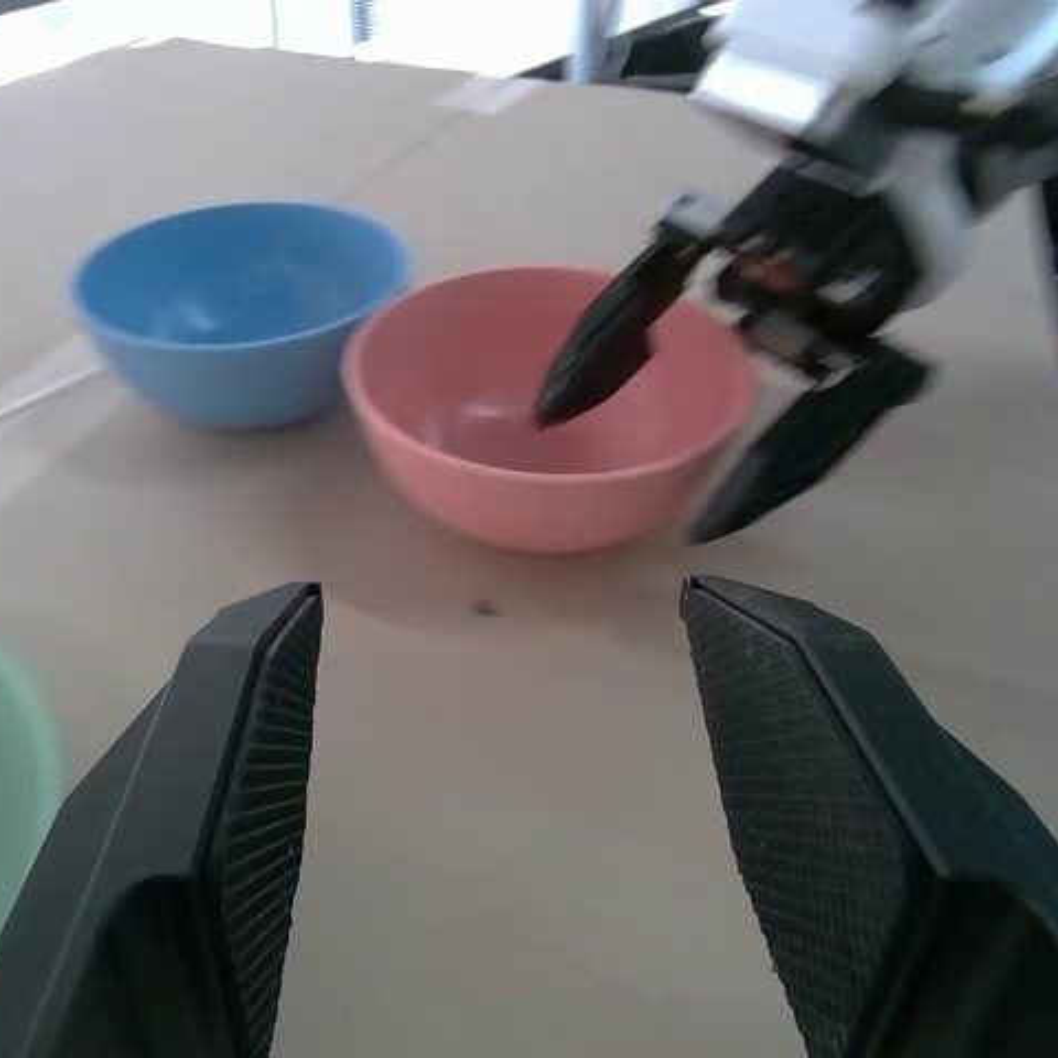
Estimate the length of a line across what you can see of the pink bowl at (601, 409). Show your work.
Actual span ≈ 12.2 cm
Endpoints: (355, 409), (750, 409)
Apparent span = 750 - 355 = 395 px
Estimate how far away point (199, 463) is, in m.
0.35
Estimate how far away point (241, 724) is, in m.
0.07
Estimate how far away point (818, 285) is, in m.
0.25
